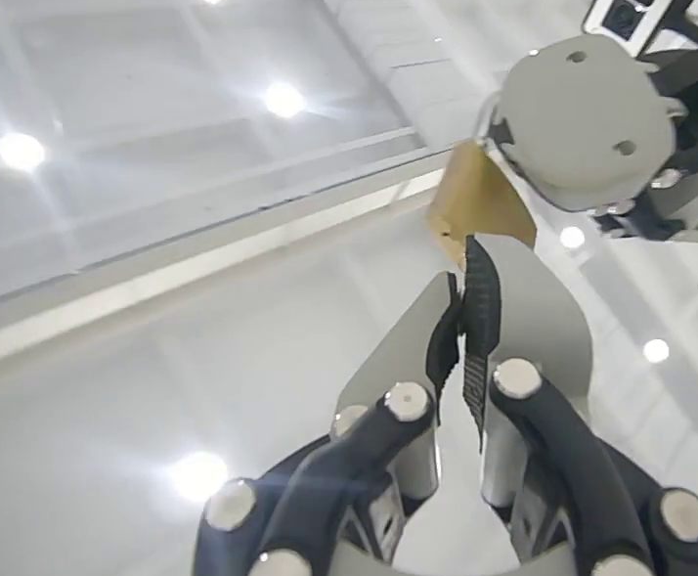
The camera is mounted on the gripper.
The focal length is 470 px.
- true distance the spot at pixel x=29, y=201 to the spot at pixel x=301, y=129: 6 ft
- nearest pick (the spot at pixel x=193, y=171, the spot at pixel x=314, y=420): The spot at pixel x=314, y=420
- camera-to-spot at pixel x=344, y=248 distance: 10 ft
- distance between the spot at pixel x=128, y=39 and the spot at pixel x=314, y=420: 9 ft
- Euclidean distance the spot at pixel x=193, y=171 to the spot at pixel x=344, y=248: 3 ft
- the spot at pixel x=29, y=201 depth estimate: 9 ft
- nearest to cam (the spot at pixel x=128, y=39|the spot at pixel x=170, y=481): The spot at pixel x=170, y=481
